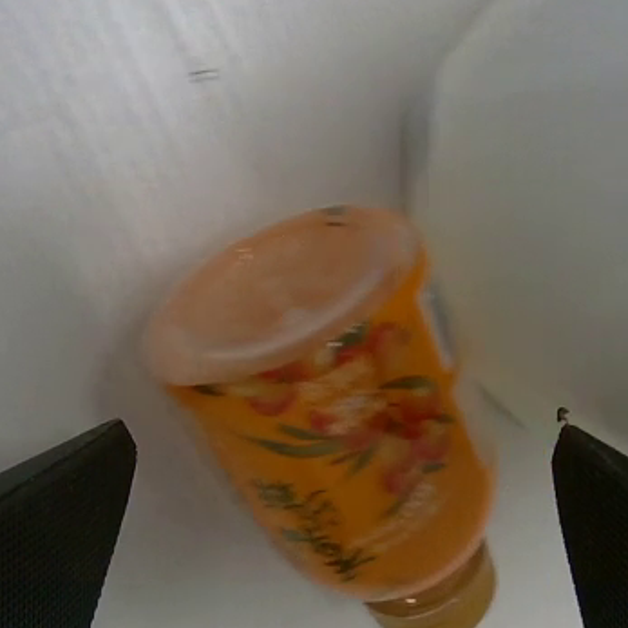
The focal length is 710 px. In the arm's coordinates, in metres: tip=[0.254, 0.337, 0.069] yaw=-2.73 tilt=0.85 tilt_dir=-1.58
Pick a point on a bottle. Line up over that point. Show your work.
Bottle: at (335, 409)
Going straight down, the gripper lands at: (339, 442)
Gap right in the image ≈ -0.007 m
Gap up in the image ≈ 0.011 m
Image right, in the arm's axes = (cos(yaw), sin(yaw)) = (cos(-2.73), sin(-2.73)) = (-0.916, -0.400)
Image up, in the arm's axes = (-sin(yaw), cos(yaw)) = (0.400, -0.916)
Move = gap right · image right + gap up · image up = -0.007 · (-0.916, -0.400) + 0.011 · (0.400, -0.916) = (0.011, -0.007) m
Target = tip + move = (0.254, 0.337) + (0.011, -0.007) = (0.265, 0.330) m
Length of the move = √(0.011² + (-0.007)²) = 0.013 m
Lined up already (within 0.02 m)? 0.013 < 0.02, so yes
